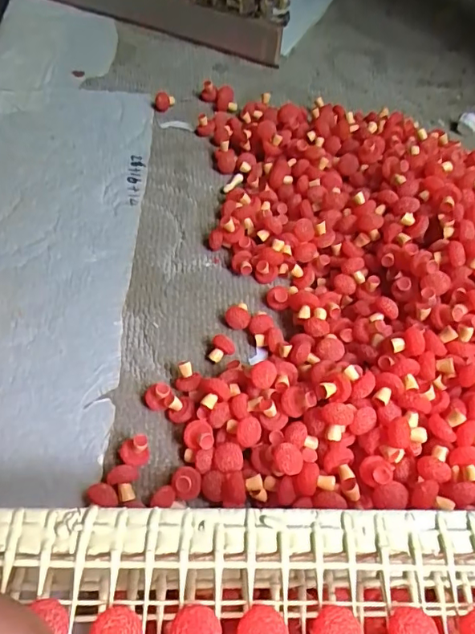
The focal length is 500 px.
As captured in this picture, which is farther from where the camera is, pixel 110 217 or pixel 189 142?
pixel 189 142

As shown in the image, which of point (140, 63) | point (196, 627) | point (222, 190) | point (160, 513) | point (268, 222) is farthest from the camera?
point (140, 63)

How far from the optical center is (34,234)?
48.7cm

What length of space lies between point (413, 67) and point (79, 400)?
640 millimetres

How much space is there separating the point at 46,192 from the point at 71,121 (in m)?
0.117

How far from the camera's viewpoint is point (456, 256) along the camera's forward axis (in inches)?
15.90

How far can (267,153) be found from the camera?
0.546m

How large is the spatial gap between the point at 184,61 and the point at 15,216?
322mm

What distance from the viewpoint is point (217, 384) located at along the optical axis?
0.377 m

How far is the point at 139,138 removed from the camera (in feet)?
1.899

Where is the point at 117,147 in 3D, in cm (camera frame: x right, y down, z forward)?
(-13.9, -19.7, 57.4)

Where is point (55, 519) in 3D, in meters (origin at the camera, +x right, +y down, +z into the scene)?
(-0.087, 0.097, 0.238)

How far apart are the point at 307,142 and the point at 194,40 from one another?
30.2 centimetres

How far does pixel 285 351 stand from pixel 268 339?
0.071ft

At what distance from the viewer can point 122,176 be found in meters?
0.549

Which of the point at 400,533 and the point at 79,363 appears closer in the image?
the point at 400,533

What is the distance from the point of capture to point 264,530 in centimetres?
24.0

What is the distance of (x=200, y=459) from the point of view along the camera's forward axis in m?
0.361

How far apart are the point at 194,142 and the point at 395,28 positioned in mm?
402

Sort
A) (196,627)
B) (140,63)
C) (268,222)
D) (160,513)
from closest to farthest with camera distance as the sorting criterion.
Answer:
(196,627) → (160,513) → (268,222) → (140,63)

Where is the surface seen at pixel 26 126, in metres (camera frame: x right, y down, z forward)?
(-0.246, -0.223, 0.579)

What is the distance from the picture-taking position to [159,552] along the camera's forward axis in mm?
232
